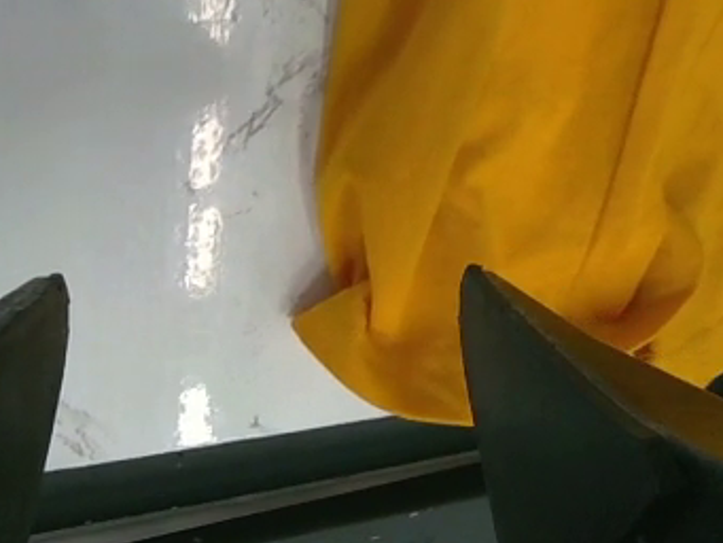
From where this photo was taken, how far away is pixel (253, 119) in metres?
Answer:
0.199
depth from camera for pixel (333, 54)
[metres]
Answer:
0.196
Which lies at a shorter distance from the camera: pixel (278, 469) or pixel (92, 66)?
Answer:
pixel (92, 66)
